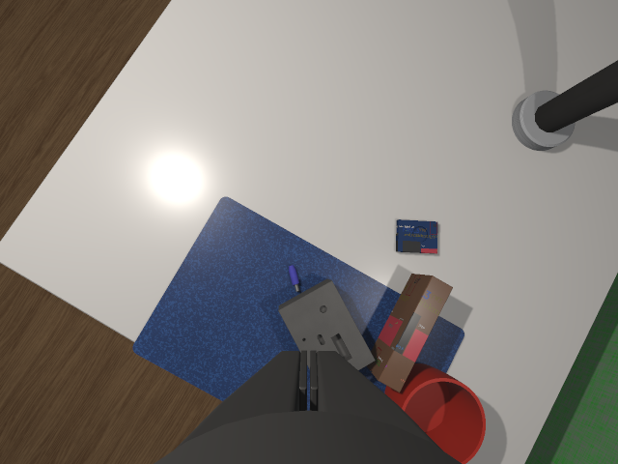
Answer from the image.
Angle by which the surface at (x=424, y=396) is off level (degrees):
0°
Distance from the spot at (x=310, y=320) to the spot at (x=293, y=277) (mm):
72 mm
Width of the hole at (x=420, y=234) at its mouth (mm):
24 mm
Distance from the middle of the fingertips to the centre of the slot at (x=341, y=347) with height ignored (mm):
102 mm
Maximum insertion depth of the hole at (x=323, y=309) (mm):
6 mm
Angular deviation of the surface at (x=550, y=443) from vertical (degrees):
0°
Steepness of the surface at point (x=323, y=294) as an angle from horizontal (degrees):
1°
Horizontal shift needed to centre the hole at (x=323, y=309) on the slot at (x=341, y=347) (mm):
55 mm
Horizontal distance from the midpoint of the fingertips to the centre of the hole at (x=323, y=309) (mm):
51 mm
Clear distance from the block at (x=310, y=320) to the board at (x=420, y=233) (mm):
110 mm
